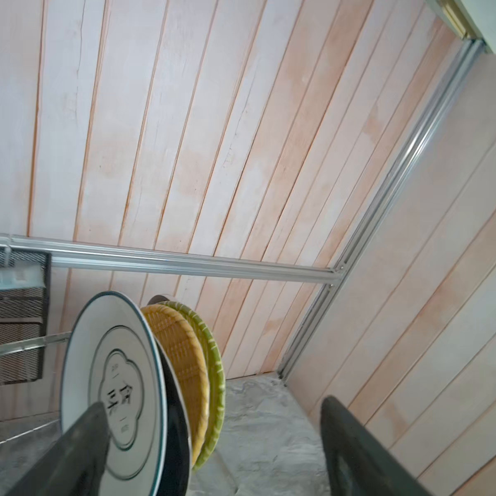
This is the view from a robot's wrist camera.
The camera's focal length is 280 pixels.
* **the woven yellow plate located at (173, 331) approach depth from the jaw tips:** 177 millimeters
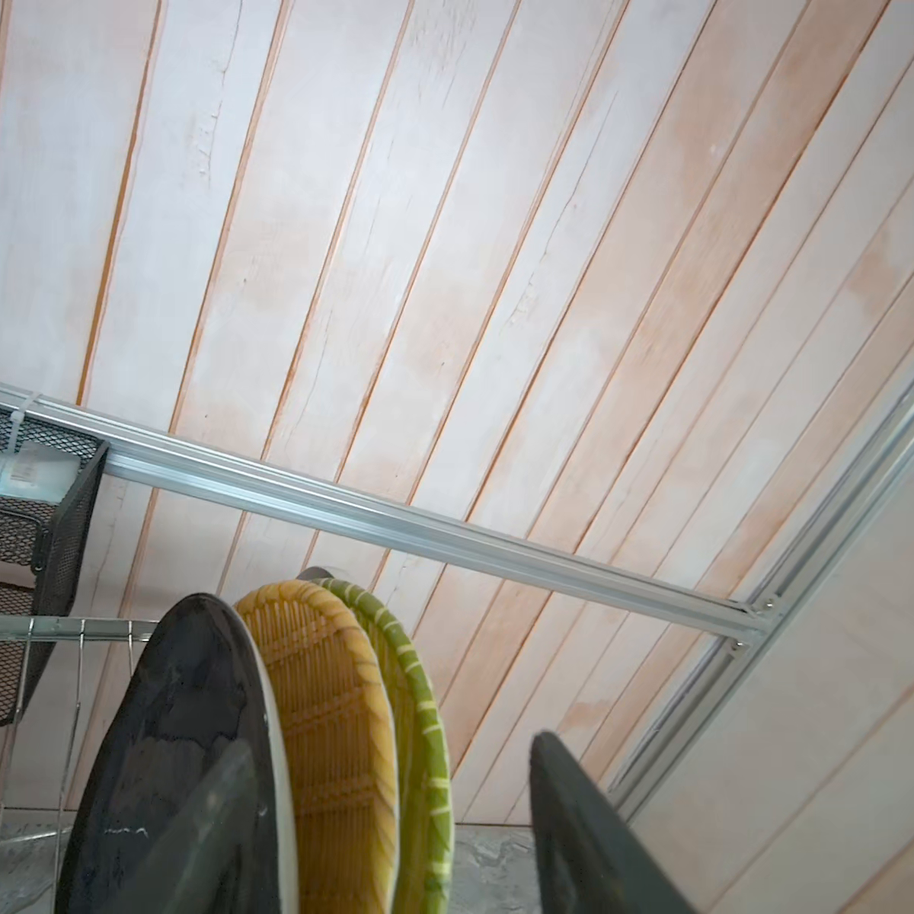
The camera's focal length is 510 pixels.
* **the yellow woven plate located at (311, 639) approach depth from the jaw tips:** 93 millimeters
